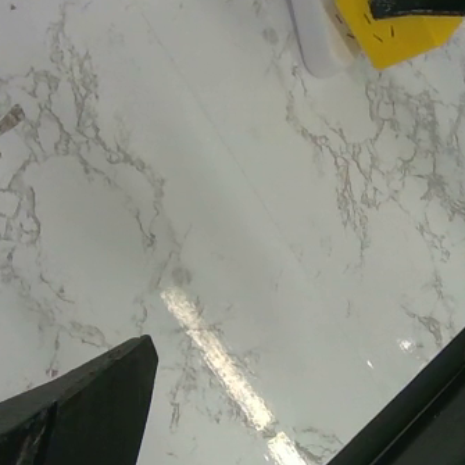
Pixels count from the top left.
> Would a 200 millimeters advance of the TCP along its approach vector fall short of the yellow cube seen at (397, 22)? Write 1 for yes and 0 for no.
1
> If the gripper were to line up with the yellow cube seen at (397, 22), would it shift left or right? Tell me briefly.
Hmm, right.
